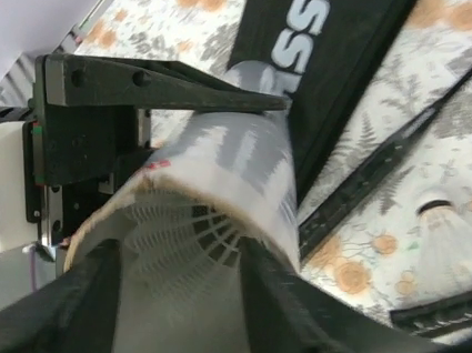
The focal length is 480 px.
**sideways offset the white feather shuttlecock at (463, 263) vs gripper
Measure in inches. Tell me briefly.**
Around 8.6 in to the right.

